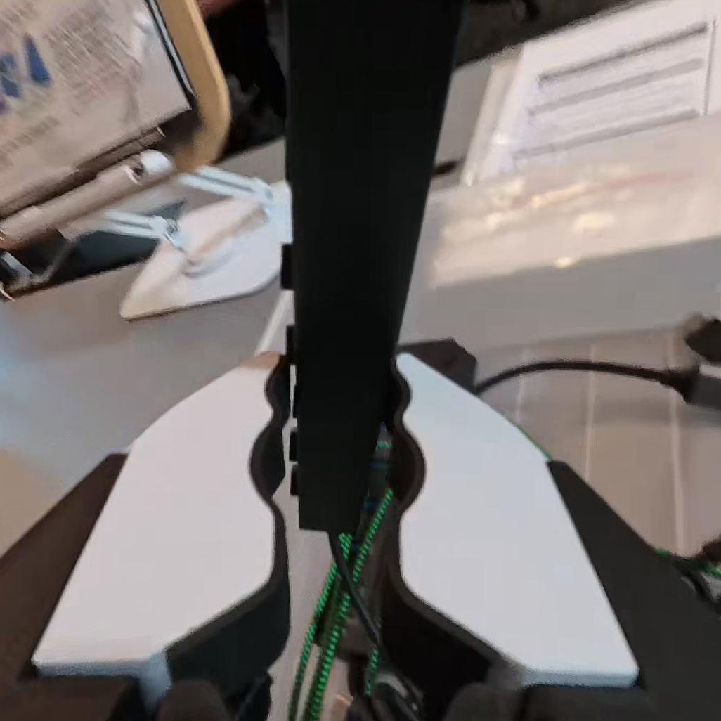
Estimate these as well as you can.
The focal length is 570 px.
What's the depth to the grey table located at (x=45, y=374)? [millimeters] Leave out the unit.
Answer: 620
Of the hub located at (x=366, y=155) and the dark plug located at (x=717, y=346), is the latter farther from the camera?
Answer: yes
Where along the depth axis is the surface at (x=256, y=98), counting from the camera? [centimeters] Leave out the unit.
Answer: 277.0
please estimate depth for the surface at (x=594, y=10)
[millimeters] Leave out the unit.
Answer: 2058
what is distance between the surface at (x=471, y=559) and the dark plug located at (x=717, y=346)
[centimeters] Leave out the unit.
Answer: 22.4
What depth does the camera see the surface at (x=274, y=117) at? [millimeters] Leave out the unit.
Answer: 2734
